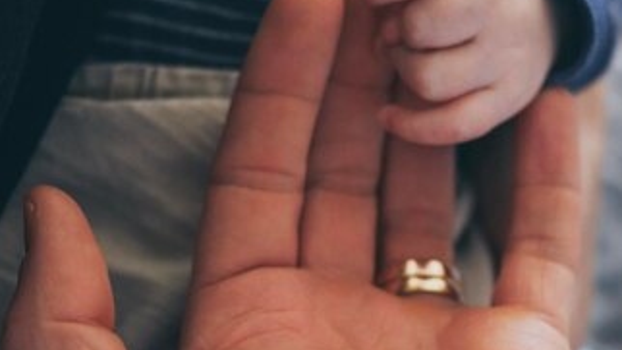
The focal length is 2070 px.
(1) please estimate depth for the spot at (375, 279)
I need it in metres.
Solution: 0.454 metres
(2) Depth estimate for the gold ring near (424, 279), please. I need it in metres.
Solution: 0.449 metres
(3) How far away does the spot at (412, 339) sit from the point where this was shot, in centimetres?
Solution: 43.7 centimetres
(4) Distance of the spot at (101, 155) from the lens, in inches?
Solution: 17.4 inches
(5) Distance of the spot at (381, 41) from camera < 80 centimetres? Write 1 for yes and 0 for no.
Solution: 1
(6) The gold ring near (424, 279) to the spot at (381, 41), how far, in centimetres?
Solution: 5.2 centimetres
